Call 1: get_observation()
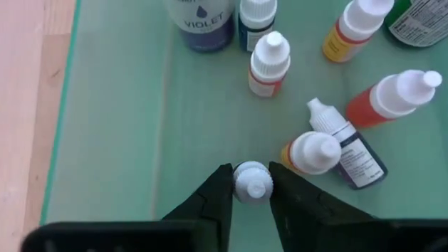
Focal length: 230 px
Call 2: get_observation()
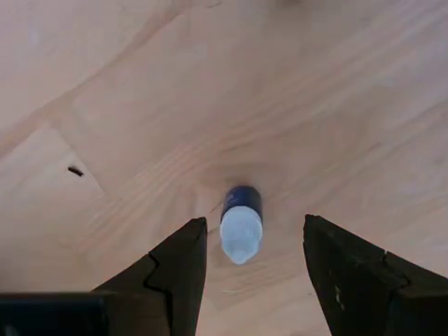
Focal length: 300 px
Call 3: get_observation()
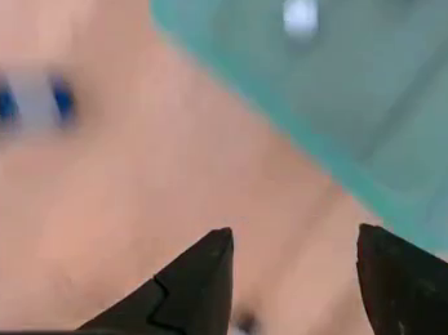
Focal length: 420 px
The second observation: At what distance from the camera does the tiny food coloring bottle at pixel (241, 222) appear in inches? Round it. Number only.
5

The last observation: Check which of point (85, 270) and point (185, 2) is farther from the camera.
point (85, 270)

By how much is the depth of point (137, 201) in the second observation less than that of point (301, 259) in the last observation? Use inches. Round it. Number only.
4

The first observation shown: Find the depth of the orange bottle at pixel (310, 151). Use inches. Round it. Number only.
4

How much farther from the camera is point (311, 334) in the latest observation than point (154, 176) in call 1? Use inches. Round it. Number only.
6

